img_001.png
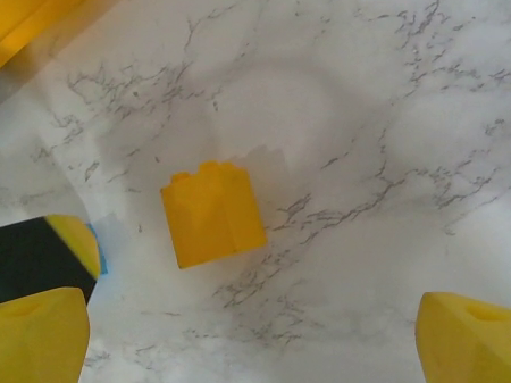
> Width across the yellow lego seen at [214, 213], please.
~1.7 inches
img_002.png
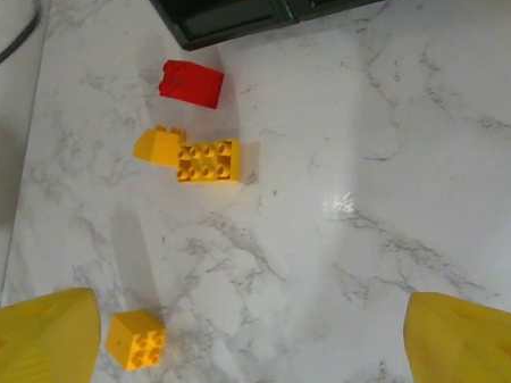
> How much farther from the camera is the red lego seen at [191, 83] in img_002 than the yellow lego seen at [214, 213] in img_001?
6.4 inches
